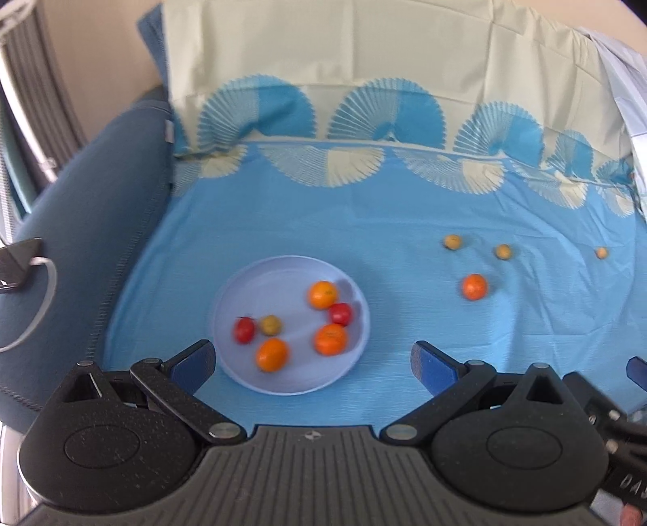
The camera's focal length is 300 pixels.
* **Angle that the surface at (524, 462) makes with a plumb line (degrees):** 49 deg
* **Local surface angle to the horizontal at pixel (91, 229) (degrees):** 63 deg
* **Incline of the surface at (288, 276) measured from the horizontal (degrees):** 14 deg
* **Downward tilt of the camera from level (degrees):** 53 deg
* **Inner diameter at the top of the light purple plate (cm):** 18 centimetres
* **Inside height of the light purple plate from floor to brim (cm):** 2 centimetres
